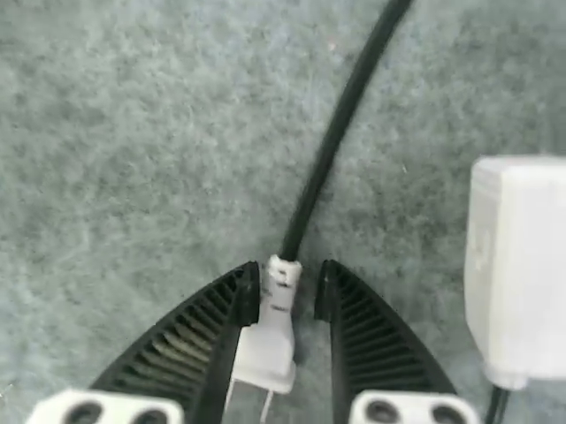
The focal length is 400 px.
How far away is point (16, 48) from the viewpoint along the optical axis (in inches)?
5.86

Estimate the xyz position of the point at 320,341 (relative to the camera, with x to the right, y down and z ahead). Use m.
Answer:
(0.015, 0.049, 0.148)

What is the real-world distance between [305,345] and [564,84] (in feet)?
0.40

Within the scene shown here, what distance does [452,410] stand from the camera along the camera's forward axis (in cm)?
7.5

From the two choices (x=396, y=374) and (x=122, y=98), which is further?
(x=122, y=98)

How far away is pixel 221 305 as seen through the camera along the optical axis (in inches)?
4.36

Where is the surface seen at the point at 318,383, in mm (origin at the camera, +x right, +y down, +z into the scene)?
(15, 66, 151)

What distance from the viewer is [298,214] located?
141mm

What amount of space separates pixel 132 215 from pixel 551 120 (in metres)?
0.14

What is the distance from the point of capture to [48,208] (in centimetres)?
15.8

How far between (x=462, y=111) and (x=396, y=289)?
2.51 inches

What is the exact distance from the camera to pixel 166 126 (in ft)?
0.47

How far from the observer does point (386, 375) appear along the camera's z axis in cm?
8.4

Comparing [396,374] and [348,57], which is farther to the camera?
[348,57]

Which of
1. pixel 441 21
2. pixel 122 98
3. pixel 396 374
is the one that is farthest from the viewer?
pixel 122 98

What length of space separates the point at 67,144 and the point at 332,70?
0.10 m

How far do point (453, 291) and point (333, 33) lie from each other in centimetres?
9.5

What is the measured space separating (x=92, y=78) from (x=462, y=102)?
0.13 m

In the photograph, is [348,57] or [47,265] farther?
[47,265]

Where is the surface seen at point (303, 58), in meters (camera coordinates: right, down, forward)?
(0.008, -0.049, 0.131)

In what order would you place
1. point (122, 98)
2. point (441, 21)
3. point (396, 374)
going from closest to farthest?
point (396, 374) → point (441, 21) → point (122, 98)

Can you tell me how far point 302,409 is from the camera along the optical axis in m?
0.15

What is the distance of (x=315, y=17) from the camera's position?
0.13 metres
